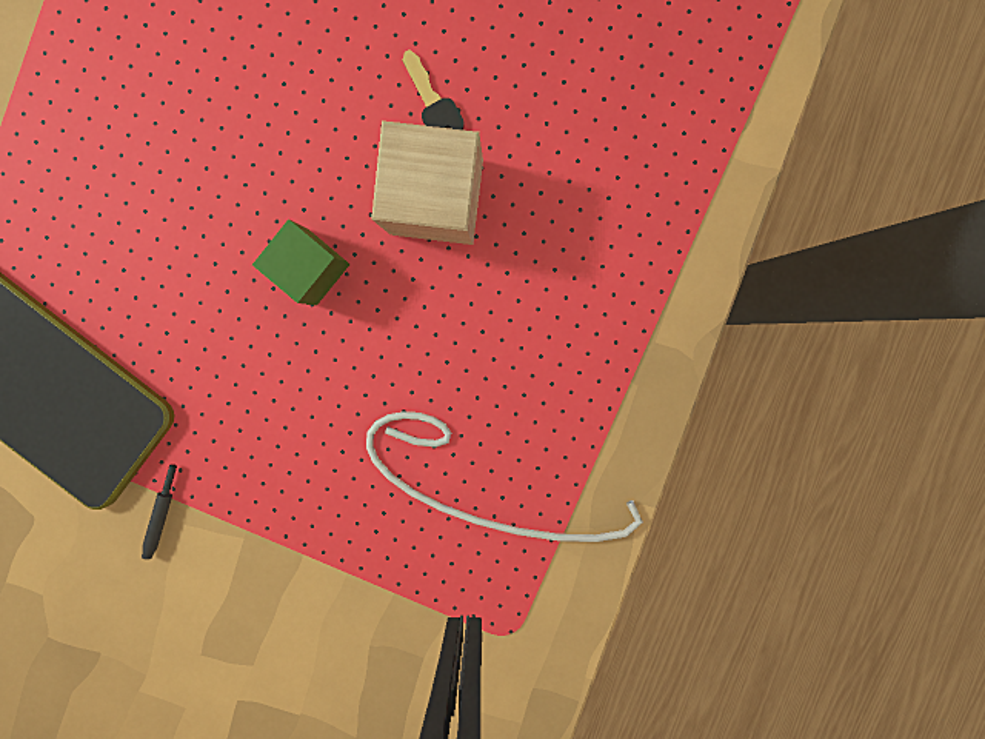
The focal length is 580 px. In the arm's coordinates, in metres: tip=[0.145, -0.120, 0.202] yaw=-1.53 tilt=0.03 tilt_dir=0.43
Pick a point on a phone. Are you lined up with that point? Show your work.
Phone: at (71, 404)
Spot straight below the gripper: (487, 474)
Error right in the image ~ -0.232 m
Error up in the image ~ 0.040 m
Image right, in the arm's axes = (cos(yaw), sin(yaw)) = (cos(-1.53), sin(-1.53)) = (0.041, -0.999)
Image up, in the arm's axes = (-sin(yaw), cos(yaw)) = (0.999, 0.041)
Move = error right * image right + error up * image up = -0.232 * (0.041, -0.999) + 0.040 * (0.999, 0.041) = (0.030, 0.233) m
Goal = tip + move = (0.145, -0.120) + (0.030, 0.233) = (0.175, 0.113) m
Length of the move = sqrt(0.030**2 + 0.233**2) = 0.235 m
Lined up (within 0.02 m)? 0.235 >= 0.02, so no
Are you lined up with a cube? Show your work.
Cube: at (300, 264)
Spot straight below the gripper: (487, 474)
Error right in the image ~ -0.092 m
Error up in the image ~ 0.115 m
Image right, in the arm's axes = (cos(yaw), sin(yaw)) = (cos(-1.53), sin(-1.53)) = (0.041, -0.999)
Image up, in the arm's axes = (-sin(yaw), cos(yaw)) = (0.999, 0.041)
Move = error right * image right + error up * image up = -0.092 * (0.041, -0.999) + 0.115 * (0.999, 0.041) = (0.111, 0.097) m
Goal = tip + move = (0.145, -0.120) + (0.111, 0.097) = (0.256, -0.023) m
Length of the move = sqrt(0.111**2 + 0.097**2) = 0.147 m
Lined up (within 0.02 m)? 0.147 >= 0.02, so no
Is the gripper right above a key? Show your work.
Key: at (431, 99)
Spot straight below the gripper: (487, 474)
Error right in the image ~ -0.029 m
Error up in the image ~ 0.205 m
Image right, in the arm's axes = (cos(yaw), sin(yaw)) = (cos(-1.53), sin(-1.53)) = (0.041, -0.999)
Image up, in the arm's axes = (-sin(yaw), cos(yaw)) = (0.999, 0.041)
Move = error right * image right + error up * image up = -0.029 * (0.041, -0.999) + 0.205 * (0.999, 0.041) = (0.204, 0.037) m
Goal = tip + move = (0.145, -0.120) + (0.204, 0.037) = (0.349, -0.083) m
Length of the move = sqrt(0.204**2 + 0.037**2) = 0.207 m
Lined up (within 0.02 m)? 0.207 >= 0.02, so no
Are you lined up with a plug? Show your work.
Plug: at (159, 516)
Spot straight below the gripper: (487, 474)
Error right in the image ~ -0.185 m
Error up in the image ~ -0.023 m
Image right, in the arm's axes = (cos(yaw), sin(yaw)) = (cos(-1.53), sin(-1.53)) = (0.041, -0.999)
Image up, in the arm's axes = (-sin(yaw), cos(yaw)) = (0.999, 0.041)
Move = error right * image right + error up * image up = -0.185 * (0.041, -0.999) + (-0.023) * (0.999, 0.041) = (-0.031, 0.184) m
Goal = tip + move = (0.145, -0.120) + (-0.031, 0.184) = (0.114, 0.064) m
Length of the move = sqrt((-0.031)**2 + 0.184**2) = 0.187 m
Lined up (within 0.02 m)? 0.187 >= 0.02, so no
